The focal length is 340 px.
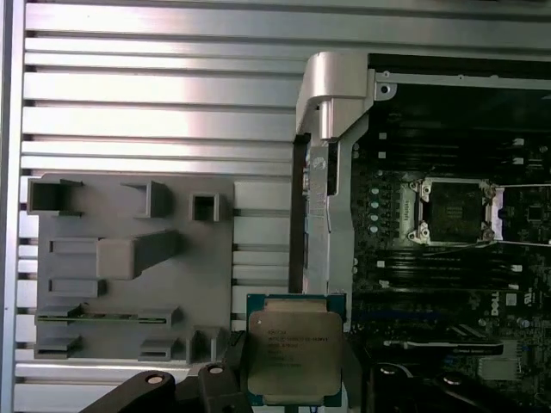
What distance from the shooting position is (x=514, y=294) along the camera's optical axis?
37.6 centimetres

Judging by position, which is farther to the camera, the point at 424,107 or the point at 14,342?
the point at 14,342

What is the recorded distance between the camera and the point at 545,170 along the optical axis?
377mm

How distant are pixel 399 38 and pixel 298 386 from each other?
392 mm

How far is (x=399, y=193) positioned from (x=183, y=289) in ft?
0.860

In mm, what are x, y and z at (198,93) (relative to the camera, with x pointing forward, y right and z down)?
(390, -87, -135)

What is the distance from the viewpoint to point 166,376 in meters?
0.105

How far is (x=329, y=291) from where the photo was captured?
222mm

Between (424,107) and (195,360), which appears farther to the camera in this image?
(195,360)

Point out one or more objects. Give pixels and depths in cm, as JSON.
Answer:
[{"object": "socket", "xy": [453, 210], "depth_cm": 37.3}, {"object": "cpu", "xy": [293, 348], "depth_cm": 15.4}]

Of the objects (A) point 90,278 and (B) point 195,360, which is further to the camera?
(A) point 90,278

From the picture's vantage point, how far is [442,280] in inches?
14.71

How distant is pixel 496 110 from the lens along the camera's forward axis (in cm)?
29.4

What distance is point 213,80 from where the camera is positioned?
0.390 metres

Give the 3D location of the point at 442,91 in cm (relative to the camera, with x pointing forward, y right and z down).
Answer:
(24.1, 11.9, -8.5)

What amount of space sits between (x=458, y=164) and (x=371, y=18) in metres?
0.195

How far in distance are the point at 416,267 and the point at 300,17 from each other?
31.2cm

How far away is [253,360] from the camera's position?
0.154 m
